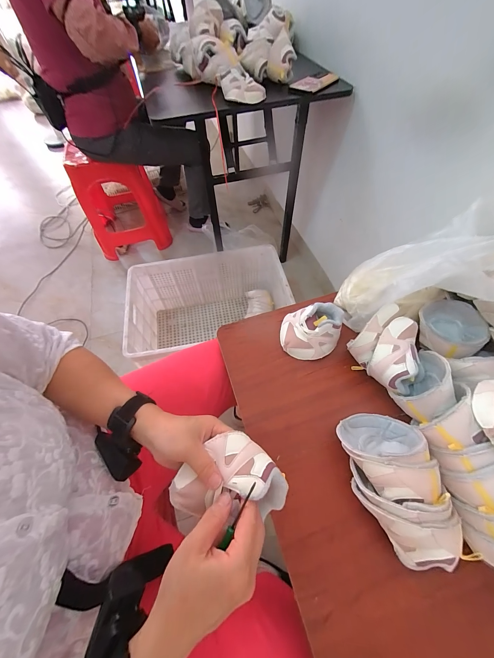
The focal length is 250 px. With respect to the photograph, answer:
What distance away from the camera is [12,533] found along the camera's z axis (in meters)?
0.202

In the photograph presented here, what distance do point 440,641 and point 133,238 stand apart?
1634 mm

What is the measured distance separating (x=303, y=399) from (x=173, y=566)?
0.315 meters

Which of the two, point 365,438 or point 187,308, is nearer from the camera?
point 365,438

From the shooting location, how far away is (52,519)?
0.766 ft

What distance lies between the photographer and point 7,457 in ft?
0.709

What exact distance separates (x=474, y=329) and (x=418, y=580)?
0.412 metres

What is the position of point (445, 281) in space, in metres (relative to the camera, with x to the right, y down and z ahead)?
(0.339, -0.081, 0.433)

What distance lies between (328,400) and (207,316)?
0.846 metres

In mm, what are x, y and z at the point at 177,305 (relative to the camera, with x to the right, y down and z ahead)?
(-338, -113, 1232)

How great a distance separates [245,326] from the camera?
0.567m

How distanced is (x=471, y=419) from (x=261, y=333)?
0.363m

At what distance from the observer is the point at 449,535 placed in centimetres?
31.9

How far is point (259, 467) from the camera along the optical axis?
0.289 meters

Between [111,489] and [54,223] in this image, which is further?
[54,223]

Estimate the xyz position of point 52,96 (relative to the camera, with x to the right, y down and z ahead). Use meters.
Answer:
(-0.738, -0.884, 0.948)

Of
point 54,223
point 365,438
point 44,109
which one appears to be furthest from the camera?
point 54,223

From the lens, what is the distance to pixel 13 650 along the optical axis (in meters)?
0.186

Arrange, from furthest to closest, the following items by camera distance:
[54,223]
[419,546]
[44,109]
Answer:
[54,223]
[44,109]
[419,546]

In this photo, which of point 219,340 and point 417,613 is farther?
point 219,340

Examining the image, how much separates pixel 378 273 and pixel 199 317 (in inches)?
34.26

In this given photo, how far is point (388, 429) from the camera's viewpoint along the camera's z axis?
1.413ft

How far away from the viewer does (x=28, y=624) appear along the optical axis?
0.198 meters
